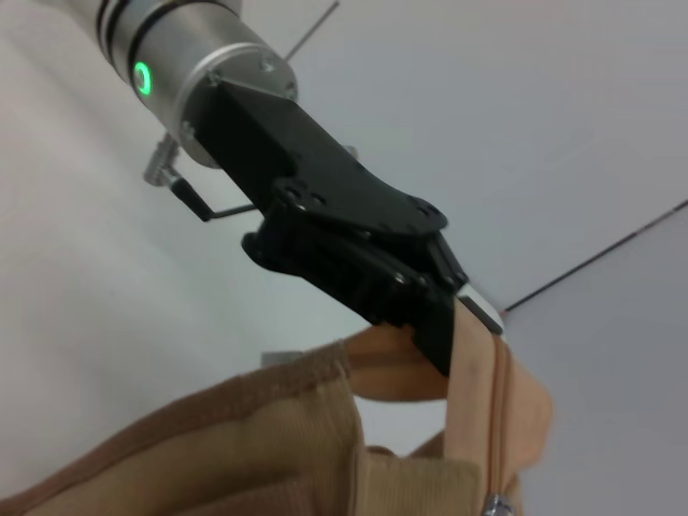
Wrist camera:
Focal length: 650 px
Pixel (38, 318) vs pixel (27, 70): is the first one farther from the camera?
no
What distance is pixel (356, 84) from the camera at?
27.0 inches
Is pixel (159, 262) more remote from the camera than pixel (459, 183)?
no
